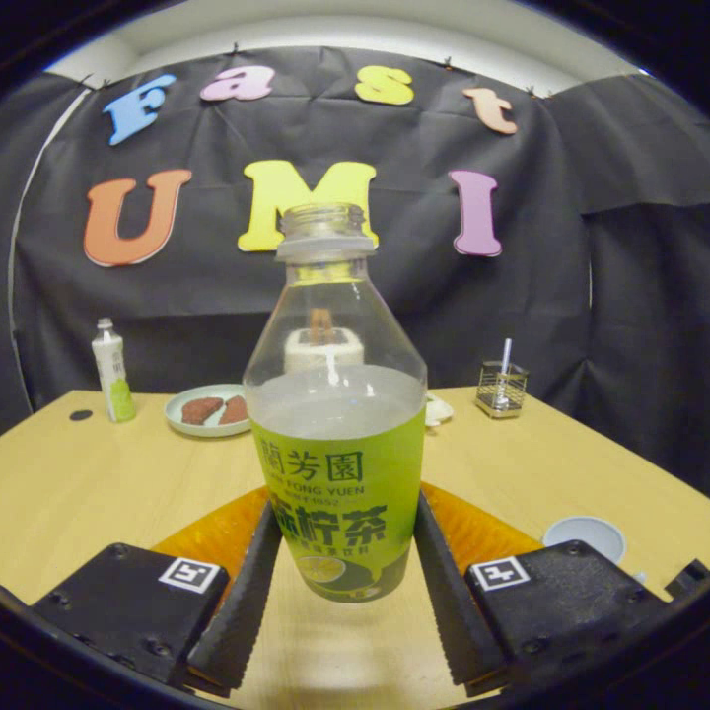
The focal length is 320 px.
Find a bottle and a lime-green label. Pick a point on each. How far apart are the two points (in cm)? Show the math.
Bottle: pixel (334, 373), depth: about 9.4 cm
Lime-green label: pixel (343, 481), depth: about 9.2 cm
Gap across the image: about 3.9 cm
Depth gap = 9.4 - 9.2 = 0.2 cm
Distance = sqrt(gap across the image^2 + depth gap^2) = sqrt(3.9^2 + 0.2^2) = 3.9 cm
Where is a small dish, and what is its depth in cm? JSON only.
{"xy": [207, 430], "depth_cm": 44.0}
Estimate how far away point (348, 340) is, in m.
0.098
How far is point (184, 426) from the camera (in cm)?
44.0
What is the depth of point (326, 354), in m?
0.096
